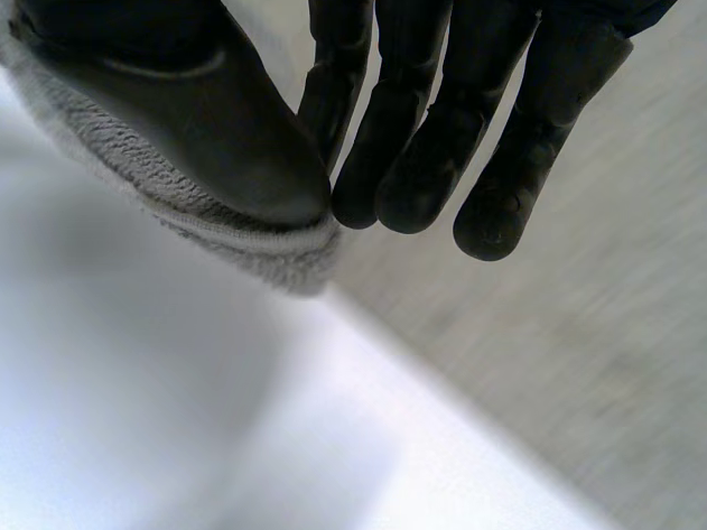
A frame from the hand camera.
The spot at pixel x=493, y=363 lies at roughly 545 mm from the camera.
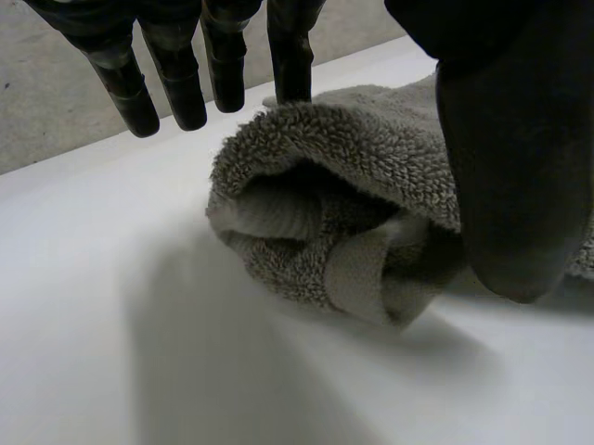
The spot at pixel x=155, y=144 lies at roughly 452 mm from the camera.
